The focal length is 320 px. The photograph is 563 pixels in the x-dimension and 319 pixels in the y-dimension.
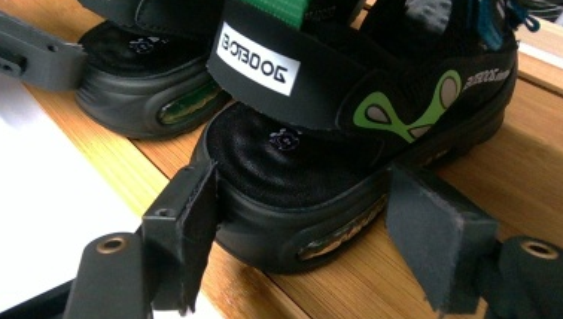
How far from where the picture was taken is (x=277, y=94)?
0.093 meters

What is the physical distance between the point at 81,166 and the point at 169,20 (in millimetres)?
81

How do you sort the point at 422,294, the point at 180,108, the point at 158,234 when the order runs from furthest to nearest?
1. the point at 180,108
2. the point at 422,294
3. the point at 158,234

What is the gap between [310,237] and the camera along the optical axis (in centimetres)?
10.8

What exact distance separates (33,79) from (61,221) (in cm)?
6.0

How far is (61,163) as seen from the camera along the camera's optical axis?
153 millimetres

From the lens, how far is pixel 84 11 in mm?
225

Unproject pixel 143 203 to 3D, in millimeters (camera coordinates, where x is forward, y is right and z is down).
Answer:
(135, -58, 19)

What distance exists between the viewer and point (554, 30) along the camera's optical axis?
23.2cm

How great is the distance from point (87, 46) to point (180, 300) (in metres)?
0.132

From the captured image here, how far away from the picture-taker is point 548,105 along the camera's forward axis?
18.6 cm

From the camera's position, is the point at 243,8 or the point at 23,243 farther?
the point at 23,243

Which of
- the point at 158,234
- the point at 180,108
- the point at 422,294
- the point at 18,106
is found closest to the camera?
the point at 158,234

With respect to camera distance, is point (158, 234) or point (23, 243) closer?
point (158, 234)

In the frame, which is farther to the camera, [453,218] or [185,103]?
[185,103]

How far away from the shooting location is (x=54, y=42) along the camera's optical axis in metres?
0.122

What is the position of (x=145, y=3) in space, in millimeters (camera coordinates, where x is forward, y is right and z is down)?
(137, -59, -67)

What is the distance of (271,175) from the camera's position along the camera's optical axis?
0.319 feet

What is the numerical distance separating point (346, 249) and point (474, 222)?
0.067 m

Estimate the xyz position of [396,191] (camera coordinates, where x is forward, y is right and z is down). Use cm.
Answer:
(9.2, 3.2, 0.9)

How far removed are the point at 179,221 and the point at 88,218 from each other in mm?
95

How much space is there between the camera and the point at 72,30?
0.693 ft

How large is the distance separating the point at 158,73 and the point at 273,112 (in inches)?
2.82
